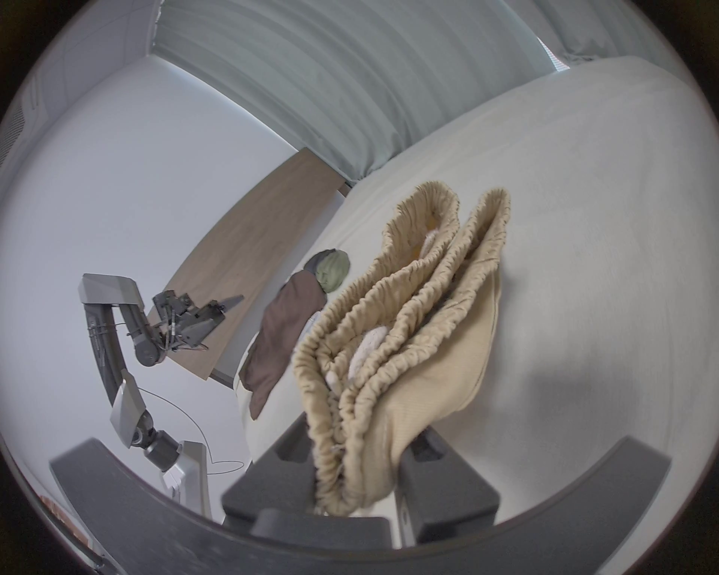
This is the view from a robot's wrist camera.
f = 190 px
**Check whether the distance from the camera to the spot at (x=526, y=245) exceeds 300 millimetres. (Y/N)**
N.

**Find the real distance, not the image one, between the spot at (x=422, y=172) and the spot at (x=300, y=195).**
About 842 millimetres.

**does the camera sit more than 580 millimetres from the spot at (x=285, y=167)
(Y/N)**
Y.

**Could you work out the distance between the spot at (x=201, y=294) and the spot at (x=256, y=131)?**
About 1169 millimetres.

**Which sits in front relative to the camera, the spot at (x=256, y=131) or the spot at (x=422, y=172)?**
The spot at (x=422, y=172).

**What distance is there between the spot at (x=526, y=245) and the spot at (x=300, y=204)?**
About 1176 millimetres.

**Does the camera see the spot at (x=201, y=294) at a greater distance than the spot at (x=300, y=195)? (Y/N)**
N.

